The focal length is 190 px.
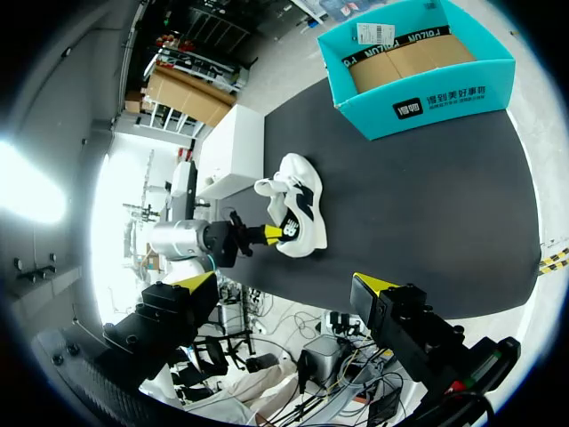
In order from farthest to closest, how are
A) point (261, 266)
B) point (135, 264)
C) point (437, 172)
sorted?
point (135, 264)
point (261, 266)
point (437, 172)

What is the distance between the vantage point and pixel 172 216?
2.018 m

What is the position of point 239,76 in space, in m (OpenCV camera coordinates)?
(-0.856, -2.454, 2.776)

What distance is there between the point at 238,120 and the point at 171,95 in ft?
10.672

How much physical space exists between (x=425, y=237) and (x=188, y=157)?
5.725 metres

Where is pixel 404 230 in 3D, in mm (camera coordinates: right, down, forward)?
(242, 43, 326)

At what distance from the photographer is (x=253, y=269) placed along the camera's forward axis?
2.217ft

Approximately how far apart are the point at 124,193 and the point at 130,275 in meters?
3.545

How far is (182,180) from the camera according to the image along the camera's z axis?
1637mm

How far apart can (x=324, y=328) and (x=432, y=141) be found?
127.1cm

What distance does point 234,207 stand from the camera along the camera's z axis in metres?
0.832

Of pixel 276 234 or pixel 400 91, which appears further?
pixel 276 234

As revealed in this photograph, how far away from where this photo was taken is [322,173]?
0.497 meters

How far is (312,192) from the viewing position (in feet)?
1.560

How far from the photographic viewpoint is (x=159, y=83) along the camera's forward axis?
2.177 m

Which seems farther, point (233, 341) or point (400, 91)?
point (233, 341)

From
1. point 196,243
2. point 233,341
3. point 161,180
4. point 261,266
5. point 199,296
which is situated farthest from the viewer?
point 161,180

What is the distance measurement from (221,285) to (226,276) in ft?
5.144

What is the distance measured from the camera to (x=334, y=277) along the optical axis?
1.422 ft

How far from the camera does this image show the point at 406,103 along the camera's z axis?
0.246 meters

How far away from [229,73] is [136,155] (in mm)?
3183

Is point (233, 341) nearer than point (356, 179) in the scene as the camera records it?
No

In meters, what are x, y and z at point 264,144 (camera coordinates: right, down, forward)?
(-0.085, -0.259, 0.714)
